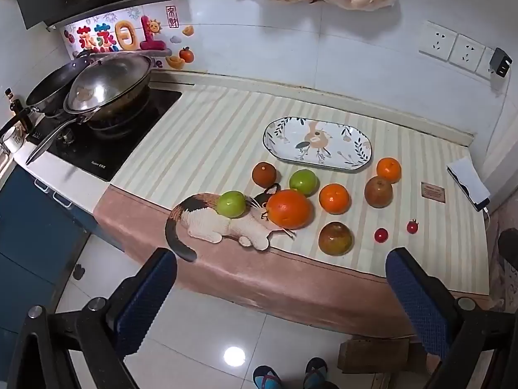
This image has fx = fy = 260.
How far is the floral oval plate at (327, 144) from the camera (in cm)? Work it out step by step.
Actual size ≈ 28.4 cm
Edge pixels: (263, 134), (371, 151)
Size in the image = √((371 - 263)² + (151 - 134)²) = 109 px
Depth = focal length · actual size / size in the image = 260 · 28.4 / 109 = 67.7 cm
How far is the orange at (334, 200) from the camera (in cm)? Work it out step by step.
Actual size ≈ 6.4 cm
Edge pixels: (334, 183), (334, 214)
Size in the image = 214 - 183 = 31 px
Depth = focal length · actual size / size in the image = 260 · 6.4 / 31 = 53.7 cm
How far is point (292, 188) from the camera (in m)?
0.551
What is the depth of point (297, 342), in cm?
101.0
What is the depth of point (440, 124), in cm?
68.4
